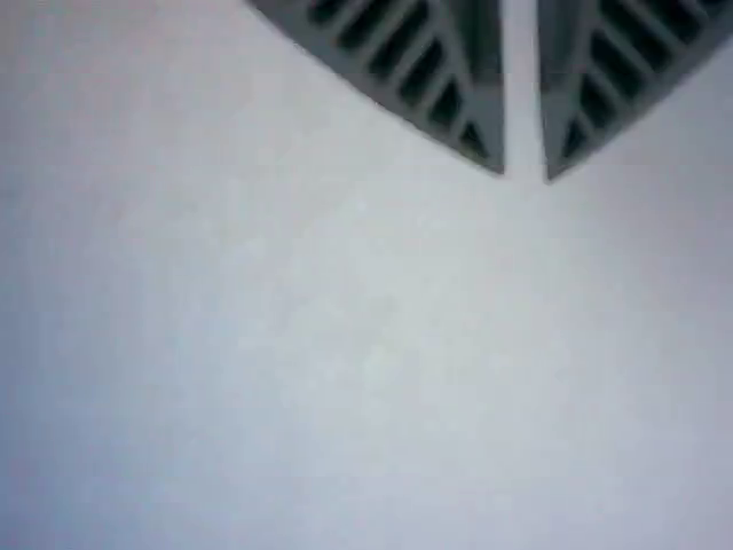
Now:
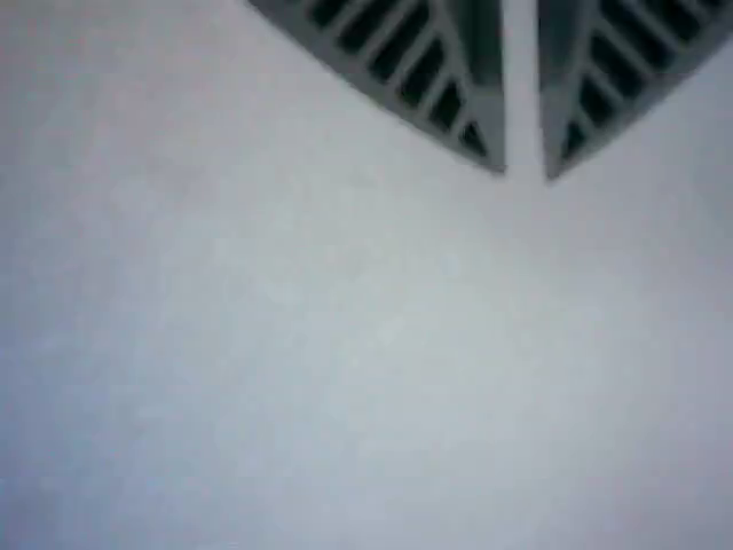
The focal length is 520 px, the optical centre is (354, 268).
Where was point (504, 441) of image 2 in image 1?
[421, 453]
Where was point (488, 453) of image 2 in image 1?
[413, 465]
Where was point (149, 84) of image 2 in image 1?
[121, 305]
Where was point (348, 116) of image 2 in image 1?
[254, 277]
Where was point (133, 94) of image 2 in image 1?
[113, 315]
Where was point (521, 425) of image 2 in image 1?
[429, 437]
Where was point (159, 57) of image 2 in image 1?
[124, 286]
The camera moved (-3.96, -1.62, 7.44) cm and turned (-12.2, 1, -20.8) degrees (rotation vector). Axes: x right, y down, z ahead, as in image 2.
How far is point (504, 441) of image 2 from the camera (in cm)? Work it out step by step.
In image 1: (421, 453)
Lens distortion: small
With the camera's turn undone = (421, 453) rotated by (12.2, -1, 20.8) degrees = (362, 347)
Shift in x = 362 - 504 = -142 px
Pixels from centre = 362 - 354 = 8 px
Depth = (focal length · move right - pixels from centre · move ahead) / shift = (520 · (-3.96) - 8 · 7.44) / (-142) = (-2059.2 - 59.52) / (-142) = -2118.72 / (-142) = 14.9 cm
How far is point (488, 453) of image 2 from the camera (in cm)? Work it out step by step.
In image 1: (413, 465)
Lens distortion: small
With the camera's turn undone = (413, 465) rotated by (12.2, -1, 20.8) degrees = (351, 354)
Shift in x = 351 - 488 = -137 px
Pixels from centre = 351 - 354 = -3 px
Depth = (focal length · move right - pixels from centre · move ahead) / shift = (520 · (-3.96) - (-3) · 7.44) / (-137) = (-2059.2 - (-22.32)) / (-137) = -2036.88 / (-137) = 14.9 cm
